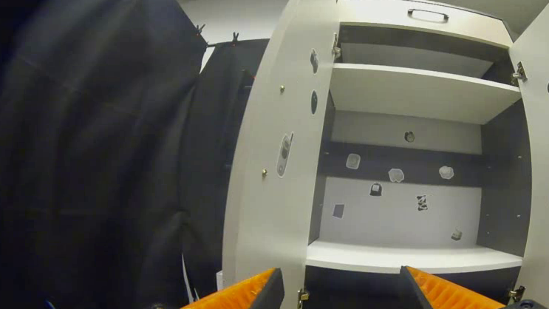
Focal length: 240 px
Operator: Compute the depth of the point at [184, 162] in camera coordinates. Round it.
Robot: approx. 38 inches
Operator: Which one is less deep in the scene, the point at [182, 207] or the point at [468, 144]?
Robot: the point at [468, 144]
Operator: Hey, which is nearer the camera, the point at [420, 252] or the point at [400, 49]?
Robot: the point at [420, 252]
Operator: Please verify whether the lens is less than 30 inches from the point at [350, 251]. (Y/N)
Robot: Y
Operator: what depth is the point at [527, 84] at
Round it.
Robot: approx. 10 inches
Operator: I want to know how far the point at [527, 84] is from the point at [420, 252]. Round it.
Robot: approx. 21 inches
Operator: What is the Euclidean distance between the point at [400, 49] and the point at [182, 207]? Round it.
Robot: approx. 40 inches
